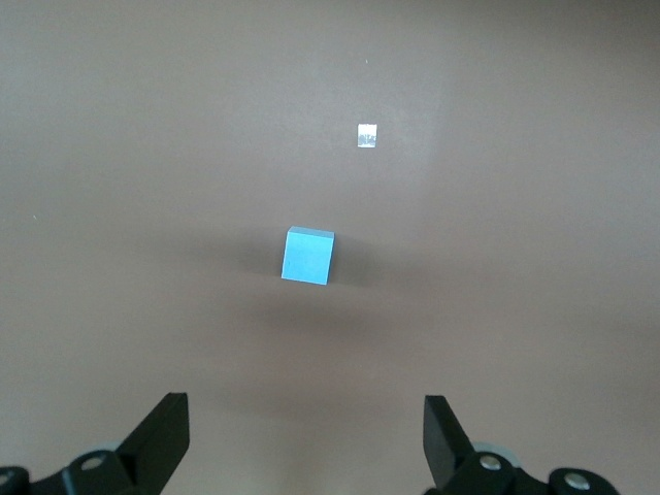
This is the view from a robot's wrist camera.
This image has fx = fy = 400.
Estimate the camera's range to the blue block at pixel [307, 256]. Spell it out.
fifty-two centimetres

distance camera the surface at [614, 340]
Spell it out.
fifty-nine centimetres

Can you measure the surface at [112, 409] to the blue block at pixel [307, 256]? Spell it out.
forty-one centimetres

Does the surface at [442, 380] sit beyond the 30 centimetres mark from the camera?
yes

